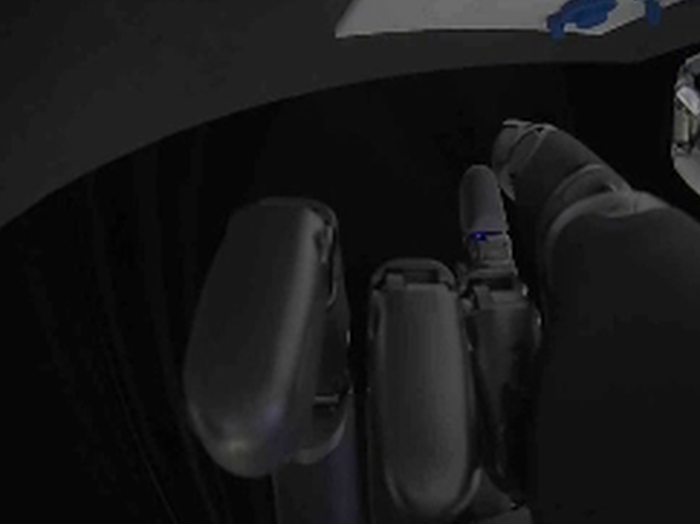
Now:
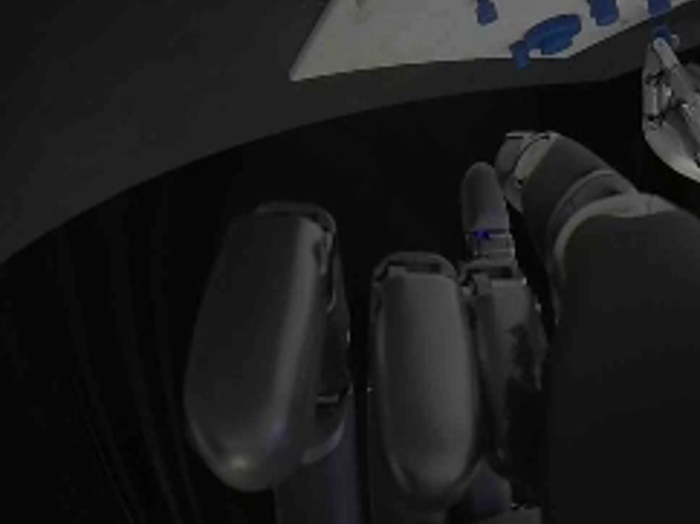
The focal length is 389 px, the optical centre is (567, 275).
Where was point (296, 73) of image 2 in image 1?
[341, 30]
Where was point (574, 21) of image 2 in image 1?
out of view
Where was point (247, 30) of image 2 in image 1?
out of view
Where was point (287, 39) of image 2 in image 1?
out of view
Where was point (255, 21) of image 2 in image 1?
out of view
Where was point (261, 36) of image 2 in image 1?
out of view
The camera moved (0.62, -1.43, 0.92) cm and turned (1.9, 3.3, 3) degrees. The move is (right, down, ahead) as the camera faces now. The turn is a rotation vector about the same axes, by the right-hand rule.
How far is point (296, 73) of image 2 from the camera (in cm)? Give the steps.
Match in image 1: (341, 30)
Lens distortion: too large to triangulate
Depth by eye: about 23.0 cm
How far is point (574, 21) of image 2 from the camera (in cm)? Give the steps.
Match in image 1: out of view, so can't triangulate
Depth by eye: about 35.5 cm
